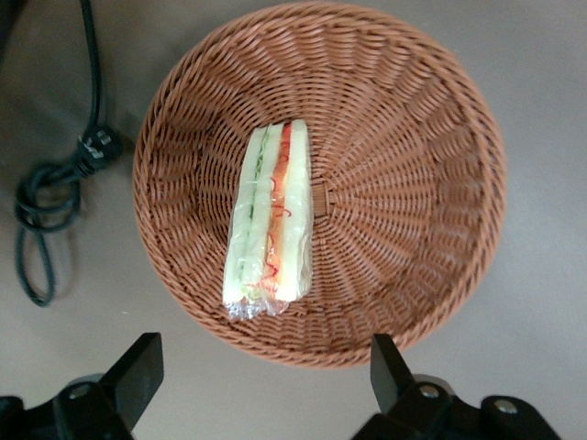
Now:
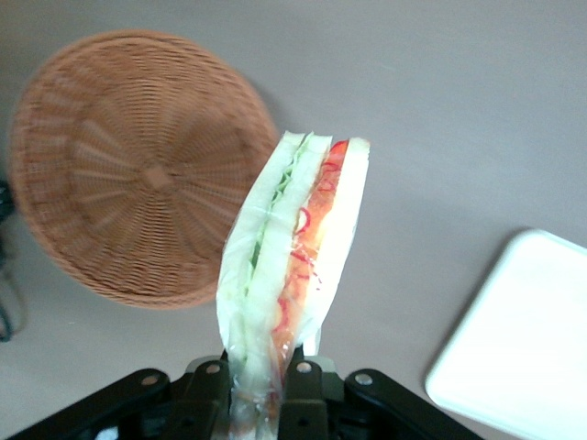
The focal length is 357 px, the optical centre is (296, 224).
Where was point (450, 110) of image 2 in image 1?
out of view
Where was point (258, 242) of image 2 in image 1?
moved
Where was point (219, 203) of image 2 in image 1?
[366, 251]
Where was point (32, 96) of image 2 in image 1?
[210, 47]
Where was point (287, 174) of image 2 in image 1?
moved
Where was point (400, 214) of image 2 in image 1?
[571, 337]
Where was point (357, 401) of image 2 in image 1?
on the gripper
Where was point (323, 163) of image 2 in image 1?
moved
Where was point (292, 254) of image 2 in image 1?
moved
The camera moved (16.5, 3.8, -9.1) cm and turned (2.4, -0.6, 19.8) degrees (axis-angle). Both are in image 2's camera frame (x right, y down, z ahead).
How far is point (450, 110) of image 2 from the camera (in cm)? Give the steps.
Match in image 1: out of view, so can't triangulate
Depth ~ 39.0 cm
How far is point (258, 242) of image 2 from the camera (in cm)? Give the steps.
Match in image 1: it moved, so can't triangulate
Depth ~ 13.3 cm
